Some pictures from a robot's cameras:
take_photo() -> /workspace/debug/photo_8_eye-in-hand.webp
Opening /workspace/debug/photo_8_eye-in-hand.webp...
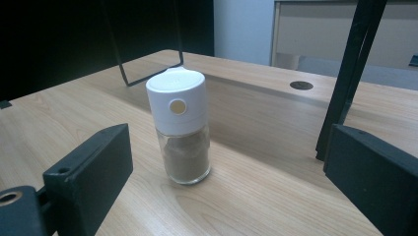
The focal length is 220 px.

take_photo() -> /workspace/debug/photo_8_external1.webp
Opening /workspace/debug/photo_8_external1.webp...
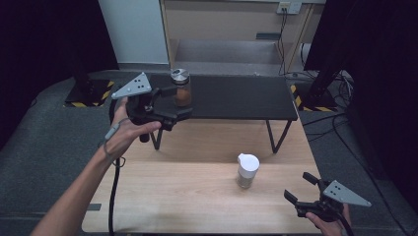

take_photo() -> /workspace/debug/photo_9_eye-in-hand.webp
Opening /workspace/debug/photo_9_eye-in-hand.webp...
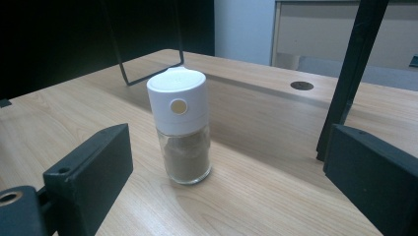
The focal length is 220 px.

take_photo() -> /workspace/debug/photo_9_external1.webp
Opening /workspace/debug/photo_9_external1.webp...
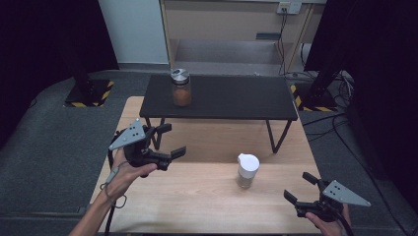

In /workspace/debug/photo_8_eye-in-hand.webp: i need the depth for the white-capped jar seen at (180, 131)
10.6 inches.
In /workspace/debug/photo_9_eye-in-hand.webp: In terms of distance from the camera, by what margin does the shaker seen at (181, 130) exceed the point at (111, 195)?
7.4 inches.
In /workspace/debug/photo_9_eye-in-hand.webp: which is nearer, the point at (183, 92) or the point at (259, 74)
The point at (183, 92).
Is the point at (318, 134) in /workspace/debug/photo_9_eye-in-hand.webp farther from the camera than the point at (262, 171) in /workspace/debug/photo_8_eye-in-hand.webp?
Yes.
